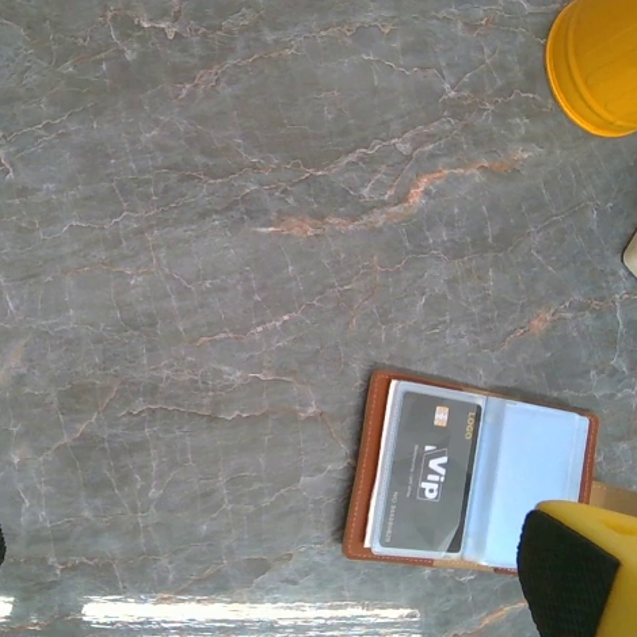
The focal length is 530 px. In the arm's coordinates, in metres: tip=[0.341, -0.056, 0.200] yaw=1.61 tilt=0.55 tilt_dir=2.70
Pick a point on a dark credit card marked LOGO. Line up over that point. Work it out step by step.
Dark credit card marked LOGO: pixel (433, 468)
Going straight down, the gripper lands at: (164, 406)
Offset right in the image ≈ 0.148 m
Offset up in the image ≈ -0.041 m
Image right, in the arm's axes = (cos(yaw), sin(yaw)) = (cos(1.61), sin(1.61)) = (-0.039, 0.999)
Image up, in the arm's axes = (-sin(yaw), cos(yaw)) = (-0.999, -0.039)
Move = offset right × image right + offset up × image up = 0.148 × (-0.039, 0.999) + (-0.041) × (-0.999, -0.039) = (0.035, 0.149) m
New position = tip + move = (0.341, -0.056) + (0.035, 0.149) = (0.376, 0.093) m
Distance to move = √(0.035² + 0.149²) = 0.153 m
Lined up before the move (within 0.02 m)? 0.153 ≥ 0.02, so no
